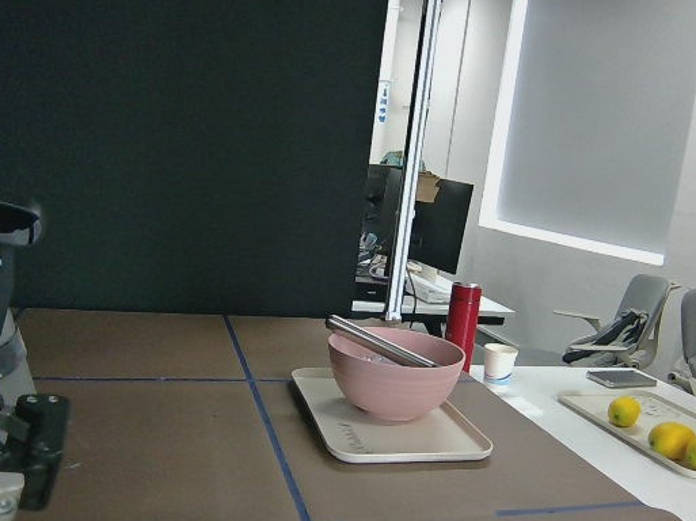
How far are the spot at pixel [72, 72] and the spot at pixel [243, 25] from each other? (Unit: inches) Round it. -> 14 in
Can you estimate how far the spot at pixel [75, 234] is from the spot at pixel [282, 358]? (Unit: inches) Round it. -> 20 in
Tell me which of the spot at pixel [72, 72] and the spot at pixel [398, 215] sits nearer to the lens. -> the spot at pixel [72, 72]
